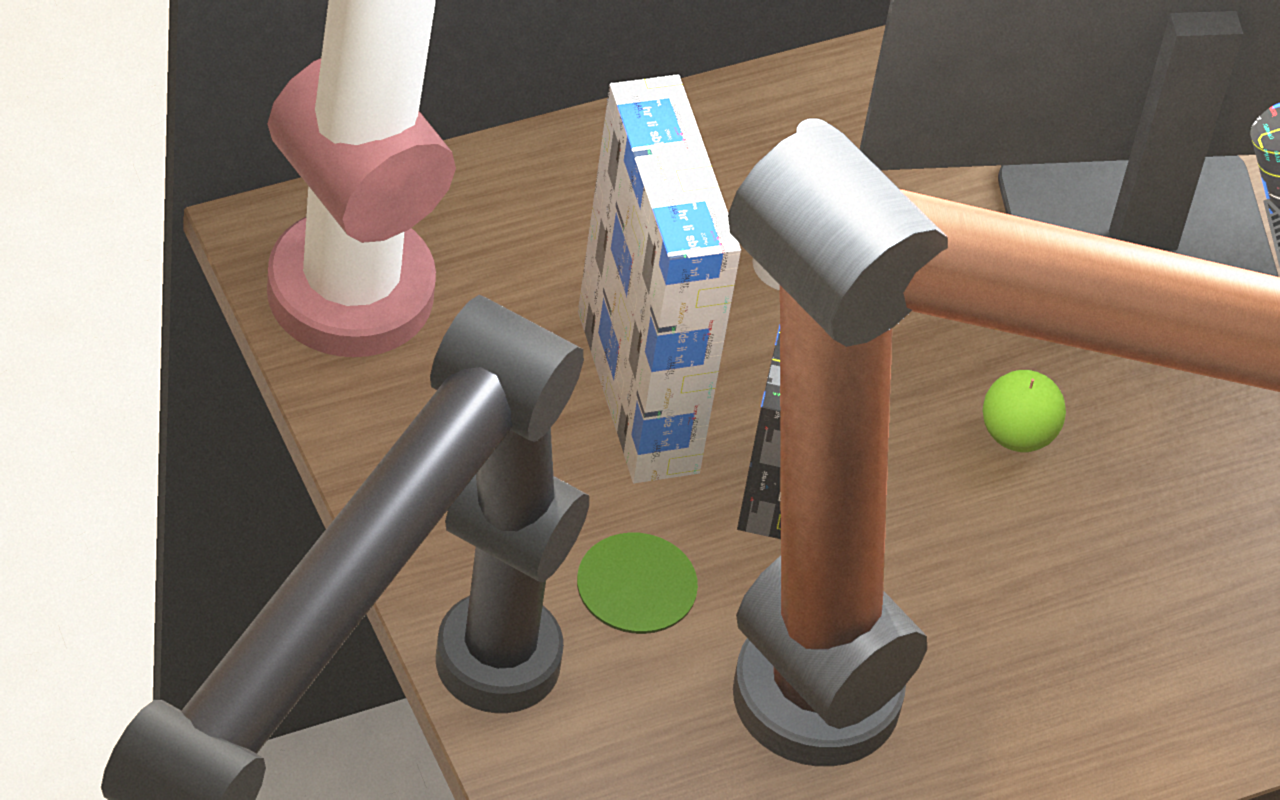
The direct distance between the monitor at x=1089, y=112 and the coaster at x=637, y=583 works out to 1.8 feet.
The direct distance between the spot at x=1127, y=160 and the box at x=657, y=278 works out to 2.0 feet.
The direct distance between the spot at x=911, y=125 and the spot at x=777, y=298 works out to 0.6 feet.
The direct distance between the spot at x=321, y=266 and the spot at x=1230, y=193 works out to 2.6 feet.
